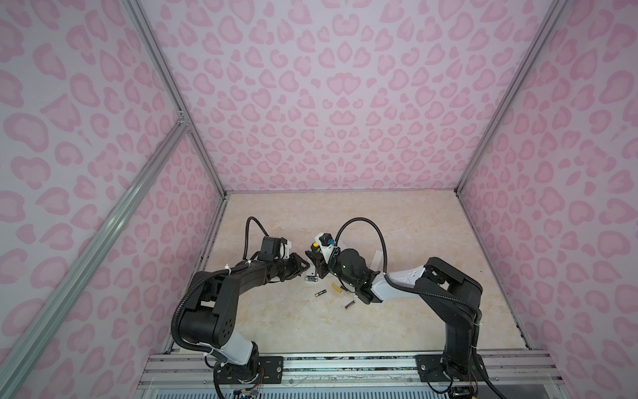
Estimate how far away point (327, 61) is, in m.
0.832
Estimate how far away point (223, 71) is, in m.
0.843
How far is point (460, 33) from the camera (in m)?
0.778
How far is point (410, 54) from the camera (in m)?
0.822
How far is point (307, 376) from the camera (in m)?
0.739
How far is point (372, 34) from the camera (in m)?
0.780
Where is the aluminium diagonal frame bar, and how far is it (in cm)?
(76, 274), 52.5 cm
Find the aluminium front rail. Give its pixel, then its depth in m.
(324, 372), 0.759 m
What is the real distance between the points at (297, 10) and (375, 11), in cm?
23.0
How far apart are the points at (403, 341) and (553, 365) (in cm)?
45.2
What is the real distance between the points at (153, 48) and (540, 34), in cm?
117.7
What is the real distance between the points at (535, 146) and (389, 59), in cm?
56.5
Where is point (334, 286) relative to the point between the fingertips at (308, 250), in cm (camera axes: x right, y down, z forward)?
9.1, 14.2, 6.1
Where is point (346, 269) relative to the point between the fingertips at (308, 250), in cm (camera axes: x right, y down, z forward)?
12.0, 3.0, -16.0
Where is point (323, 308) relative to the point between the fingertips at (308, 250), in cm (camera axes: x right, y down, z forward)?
5.4, 20.6, 1.4
